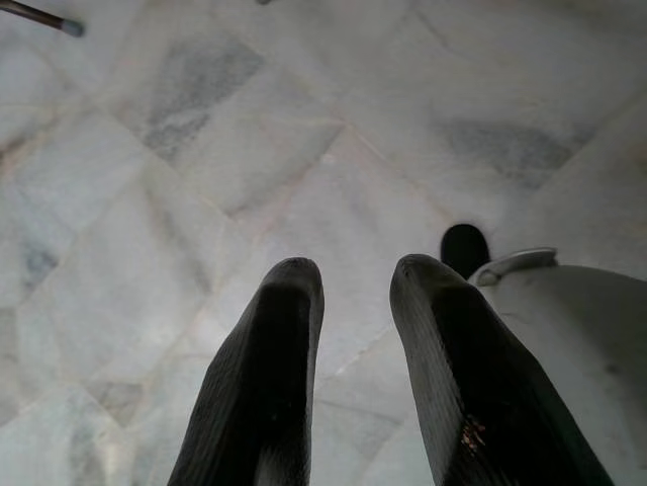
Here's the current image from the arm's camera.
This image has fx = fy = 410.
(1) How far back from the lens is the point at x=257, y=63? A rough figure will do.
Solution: 68 cm
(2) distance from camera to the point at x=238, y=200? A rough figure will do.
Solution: 70 cm
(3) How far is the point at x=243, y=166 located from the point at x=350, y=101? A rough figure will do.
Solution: 21 cm
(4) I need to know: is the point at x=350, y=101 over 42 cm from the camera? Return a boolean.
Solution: true
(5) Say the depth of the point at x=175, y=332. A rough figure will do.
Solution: 75 cm
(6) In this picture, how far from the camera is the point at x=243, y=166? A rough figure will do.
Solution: 70 cm
